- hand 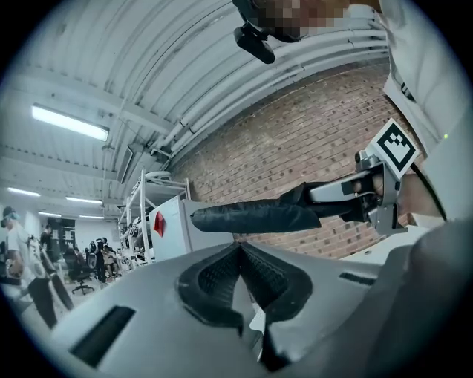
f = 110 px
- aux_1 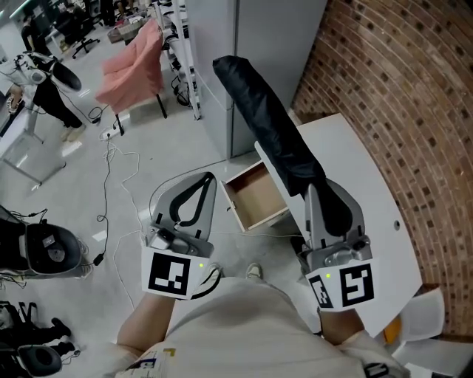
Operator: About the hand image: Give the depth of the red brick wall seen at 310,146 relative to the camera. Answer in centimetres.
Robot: 84.2
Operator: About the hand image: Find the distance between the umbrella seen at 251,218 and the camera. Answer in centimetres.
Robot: 18.5
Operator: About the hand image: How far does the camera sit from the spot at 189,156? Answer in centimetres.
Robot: 169.9
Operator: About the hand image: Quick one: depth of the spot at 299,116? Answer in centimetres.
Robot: 91.0
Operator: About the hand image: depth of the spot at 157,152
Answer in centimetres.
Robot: 163.1
